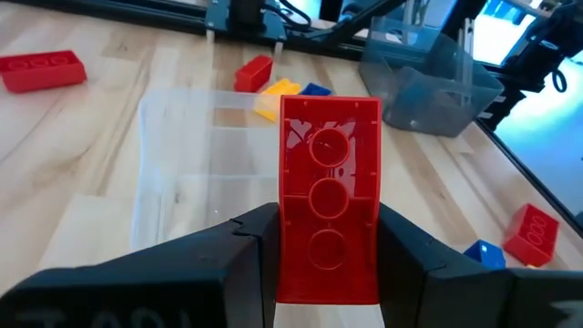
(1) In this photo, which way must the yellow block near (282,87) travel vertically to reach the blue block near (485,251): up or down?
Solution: down
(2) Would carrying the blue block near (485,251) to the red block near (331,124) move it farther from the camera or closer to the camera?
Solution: closer
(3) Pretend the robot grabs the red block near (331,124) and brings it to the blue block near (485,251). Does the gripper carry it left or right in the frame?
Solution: right
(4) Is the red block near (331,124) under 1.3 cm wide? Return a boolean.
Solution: false
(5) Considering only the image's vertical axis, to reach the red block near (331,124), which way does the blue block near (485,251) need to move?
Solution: up
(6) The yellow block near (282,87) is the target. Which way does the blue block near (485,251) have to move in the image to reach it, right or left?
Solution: left
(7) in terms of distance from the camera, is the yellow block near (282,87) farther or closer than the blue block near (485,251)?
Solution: farther
